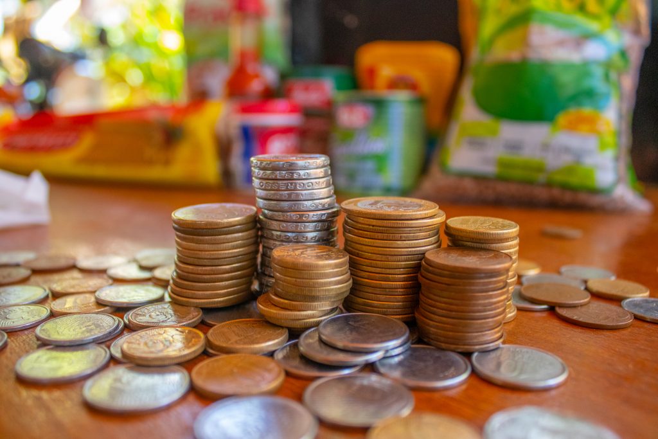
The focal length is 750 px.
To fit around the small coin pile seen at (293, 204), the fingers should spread 23 millimeters.
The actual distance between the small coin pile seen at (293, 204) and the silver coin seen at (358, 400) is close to 65 millimeters.
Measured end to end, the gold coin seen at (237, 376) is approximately 21 millimeters.
